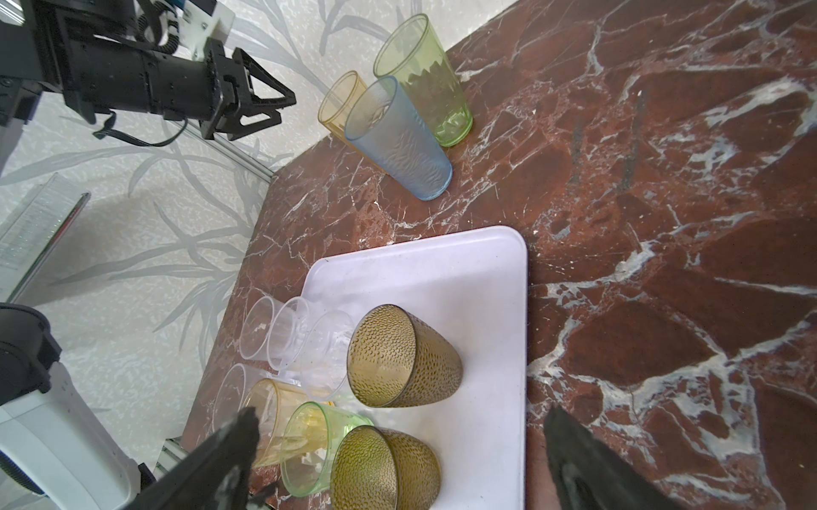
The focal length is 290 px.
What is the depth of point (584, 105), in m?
0.32
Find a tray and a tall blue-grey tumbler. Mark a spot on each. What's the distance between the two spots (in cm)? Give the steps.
Tray: at (455, 279), depth ≈ 33.5 cm
Tall blue-grey tumbler: at (387, 130), depth ≈ 31.2 cm
Offset in the image plane ≈ 17.2 cm
Depth offset = 33.5 - 31.2 = 2.3 cm
Total distance = √(offset in the image plane² + depth offset²) = √(17.2² + 2.3²) = 17.4 cm
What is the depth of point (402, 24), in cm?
35.9
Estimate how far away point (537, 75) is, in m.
0.38
